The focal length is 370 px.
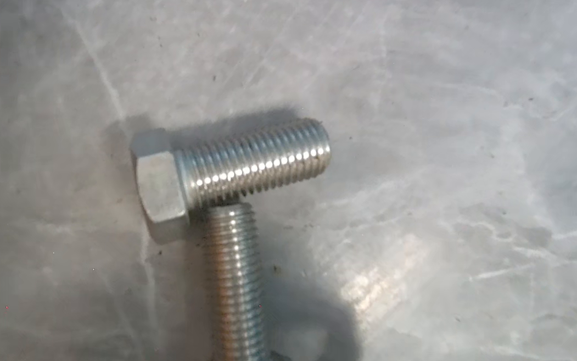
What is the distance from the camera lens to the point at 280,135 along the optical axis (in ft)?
0.317

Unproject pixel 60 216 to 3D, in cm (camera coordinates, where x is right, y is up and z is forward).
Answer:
(-6.4, -1.0, 9.5)

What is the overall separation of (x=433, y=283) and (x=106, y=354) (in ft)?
0.326

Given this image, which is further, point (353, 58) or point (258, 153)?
point (353, 58)

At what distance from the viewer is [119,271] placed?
0.099 m

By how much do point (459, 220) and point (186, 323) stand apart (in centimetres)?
8.8

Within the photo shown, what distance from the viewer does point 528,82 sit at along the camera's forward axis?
127 millimetres

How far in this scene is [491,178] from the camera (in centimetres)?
12.5

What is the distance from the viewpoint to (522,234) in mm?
128

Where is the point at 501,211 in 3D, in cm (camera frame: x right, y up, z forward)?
(6.5, -0.9, 12.6)

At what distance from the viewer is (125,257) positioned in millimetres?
100

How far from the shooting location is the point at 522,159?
127 mm

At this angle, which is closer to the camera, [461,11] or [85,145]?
[85,145]

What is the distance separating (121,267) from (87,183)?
0.080 ft

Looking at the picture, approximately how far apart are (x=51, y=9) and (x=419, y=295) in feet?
0.437

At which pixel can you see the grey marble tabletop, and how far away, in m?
[519, 141], 0.127 m

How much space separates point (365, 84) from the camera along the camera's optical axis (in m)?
0.115
